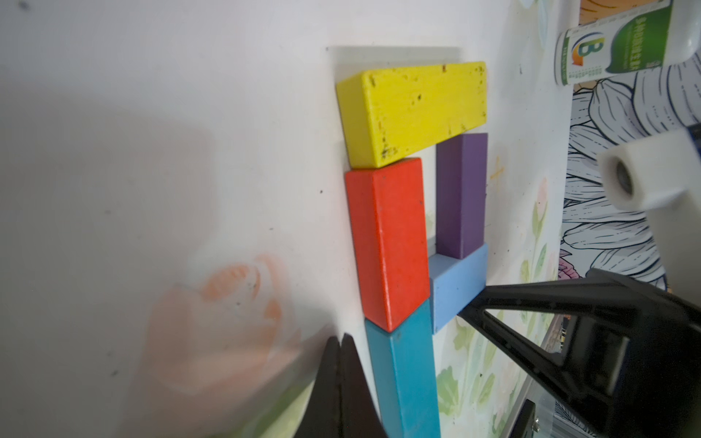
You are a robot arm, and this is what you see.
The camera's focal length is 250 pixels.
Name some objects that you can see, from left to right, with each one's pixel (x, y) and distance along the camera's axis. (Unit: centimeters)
- red wooden block: [386, 208]; 8.5 cm
- yellow wooden block: [388, 116]; 8.1 cm
- light blue wooden block: [402, 359]; 10.4 cm
- light blue wooden block: [455, 283]; 13.2 cm
- purple wooden block: [462, 159]; 11.8 cm

